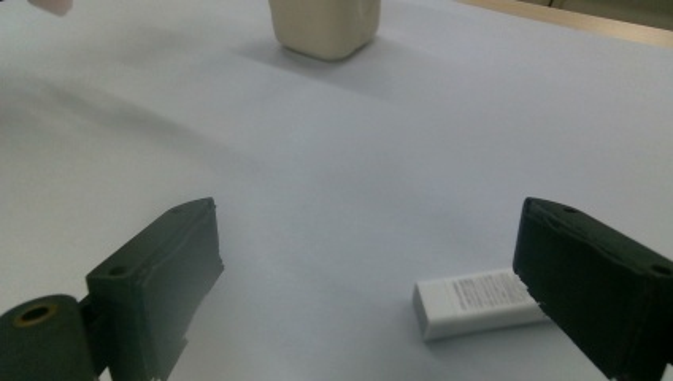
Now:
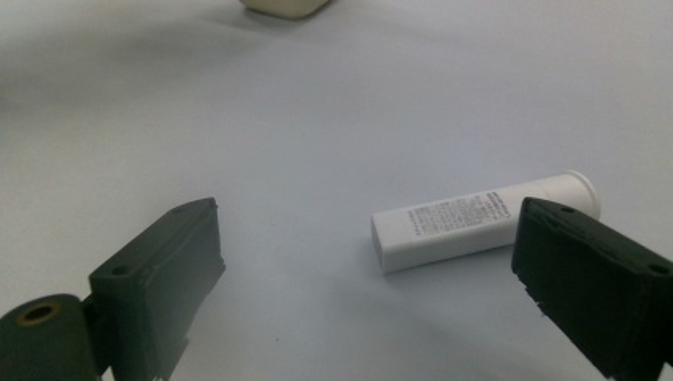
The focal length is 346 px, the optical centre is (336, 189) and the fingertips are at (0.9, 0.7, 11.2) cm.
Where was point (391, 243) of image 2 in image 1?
[436, 315]
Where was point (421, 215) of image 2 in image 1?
[465, 287]
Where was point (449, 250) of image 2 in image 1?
[492, 323]
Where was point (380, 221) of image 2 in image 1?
[425, 289]
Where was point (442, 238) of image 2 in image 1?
[486, 313]
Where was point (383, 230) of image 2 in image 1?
[428, 300]
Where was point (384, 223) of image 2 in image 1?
[430, 292]
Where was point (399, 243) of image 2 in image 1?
[444, 316]
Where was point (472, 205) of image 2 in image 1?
[515, 281]
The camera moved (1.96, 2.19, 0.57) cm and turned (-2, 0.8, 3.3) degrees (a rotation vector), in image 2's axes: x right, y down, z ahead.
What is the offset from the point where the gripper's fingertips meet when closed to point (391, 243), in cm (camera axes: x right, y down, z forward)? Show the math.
Same point in image 1: (436, 315)
Lens distortion: small
Corrected for the turn = (436, 315) rotated by (2, -0.8, -3.3) degrees = (436, 295)
Shift in y = 295 − 243 = 52 px
Pixels from centre = 295 − 189 = 106 px
Depth = (focal length × move down − pixels from centre × move ahead) ÷ shift = (346 × 2.19 − 106 × 0.57) ÷ 52 = (757.74 − 60.42) ÷ 52 = 697.32 ÷ 52 = 13.4 cm
Right of the camera = (x − centre x) × depth ÷ focal length = (391 − 336) × 13.4 ÷ 346 = 2.1 cm
Down from the camera = (y − centre y) × depth ÷ focal length = (243 − 189) × 13.4 ÷ 346 = 2.1 cm
Offset = (right, down, depth) − fingertips = (2.1, 2.1, 13.4) − (0.9, 0.7, 11.2) = (1.2, 1.4, 2.2) cm
Between the fingers? no
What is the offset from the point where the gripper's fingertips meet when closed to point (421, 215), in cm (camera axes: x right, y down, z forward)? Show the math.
Same point in image 1: (465, 287)
Lens distortion: small
Corrected for the turn = (465, 287) rotated by (2, -0.8, -3.3) degrees = (463, 266)
Shift in y = 266 − 215 = 51 px
Pixels from centre = 266 − 189 = 77 px
Depth = (focal length × move down − pixels from centre × move ahead) ÷ shift = (346 × 2.19 − 77 × 0.57) ÷ 51 = (757.74 − 43.89) ÷ 51 = 713.85 ÷ 51 = 14.0 cm
Right of the camera = (x − centre x) × depth ÷ focal length = (421 − 336) × 14.0 ÷ 346 = 3.4 cm
Down from the camera = (y − centre y) × depth ÷ focal length = (215 − 189) × 14.0 ÷ 346 = 1.1 cm
Offset = (right, down, depth) − fingertips = (3.4, 1.1, 14.0) − (0.9, 0.7, 11.2) = (2.5, 0.4, 2.8) cm
Between the fingers? no
